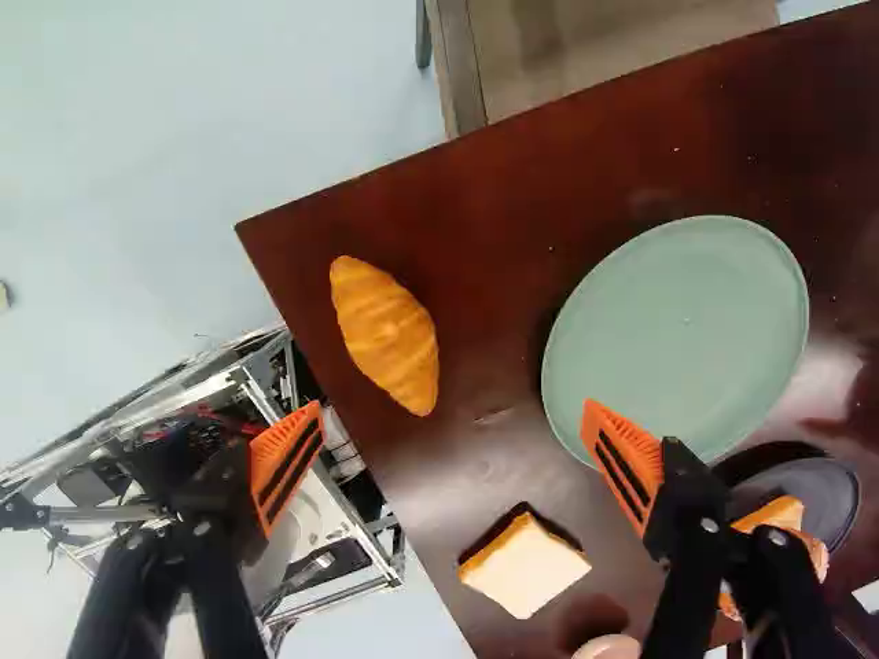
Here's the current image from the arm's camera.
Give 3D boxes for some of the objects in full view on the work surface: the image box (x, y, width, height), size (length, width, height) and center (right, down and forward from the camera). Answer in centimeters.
orange croissant: [330, 255, 110, 161], [13.9, 6.4, 4.5], [-3.7, 0.4, 26.7] cm

